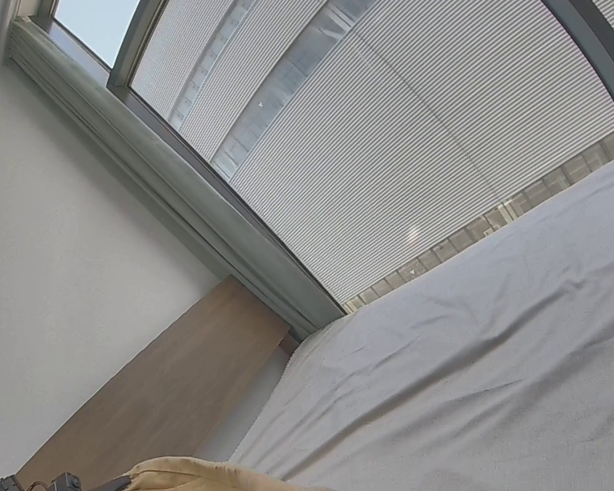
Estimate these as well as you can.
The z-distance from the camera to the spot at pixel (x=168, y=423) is 93.1cm.
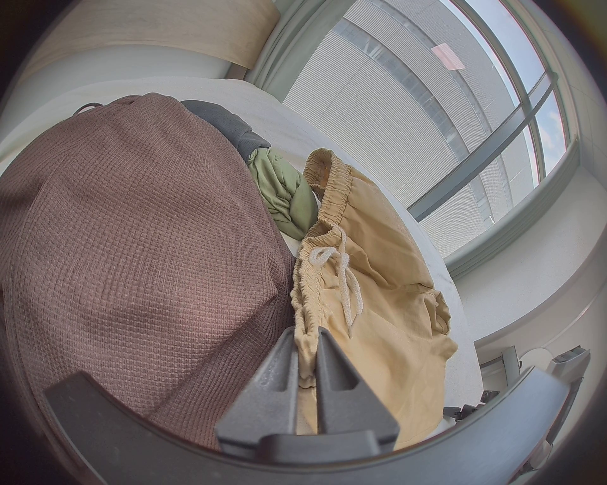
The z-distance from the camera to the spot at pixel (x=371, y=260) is 20.2cm.
